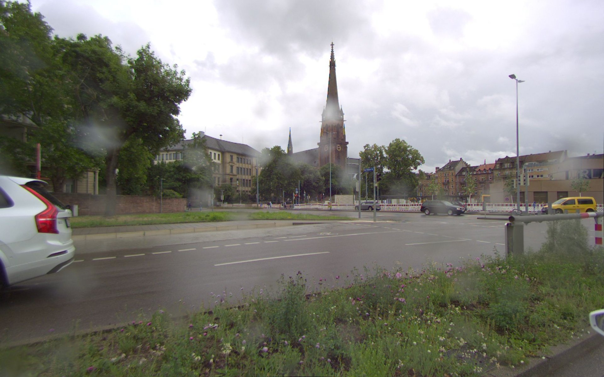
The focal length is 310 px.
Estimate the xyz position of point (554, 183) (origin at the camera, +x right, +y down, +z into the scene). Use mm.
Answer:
(38397, -1053, 47586)

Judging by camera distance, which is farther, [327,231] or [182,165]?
[182,165]

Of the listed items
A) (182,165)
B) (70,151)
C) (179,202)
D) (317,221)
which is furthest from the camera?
(182,165)

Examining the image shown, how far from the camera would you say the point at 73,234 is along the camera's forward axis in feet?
14.0

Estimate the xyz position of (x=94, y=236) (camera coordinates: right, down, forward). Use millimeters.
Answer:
(-2975, 617, 4393)

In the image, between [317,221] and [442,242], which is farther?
[317,221]

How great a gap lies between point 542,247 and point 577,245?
123cm

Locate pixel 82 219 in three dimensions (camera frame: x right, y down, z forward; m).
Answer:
(-3.12, 0.39, 4.36)

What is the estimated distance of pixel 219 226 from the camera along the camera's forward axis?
14520 mm

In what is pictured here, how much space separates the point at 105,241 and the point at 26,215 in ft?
3.12

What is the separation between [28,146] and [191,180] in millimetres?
34211

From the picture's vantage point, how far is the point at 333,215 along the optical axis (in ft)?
74.6

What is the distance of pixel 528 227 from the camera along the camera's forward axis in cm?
613

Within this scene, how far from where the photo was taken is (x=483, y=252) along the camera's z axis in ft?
19.0

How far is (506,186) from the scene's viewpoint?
143 feet

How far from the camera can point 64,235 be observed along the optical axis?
165 inches

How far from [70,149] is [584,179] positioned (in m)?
59.0

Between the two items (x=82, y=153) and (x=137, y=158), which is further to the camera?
(x=137, y=158)

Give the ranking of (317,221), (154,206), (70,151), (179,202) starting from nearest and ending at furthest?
(317,221)
(70,151)
(154,206)
(179,202)

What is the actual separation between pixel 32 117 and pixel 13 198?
3967 cm

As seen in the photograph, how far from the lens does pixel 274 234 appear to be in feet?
39.5

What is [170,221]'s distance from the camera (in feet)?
52.8

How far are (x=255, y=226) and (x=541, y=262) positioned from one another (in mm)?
11574
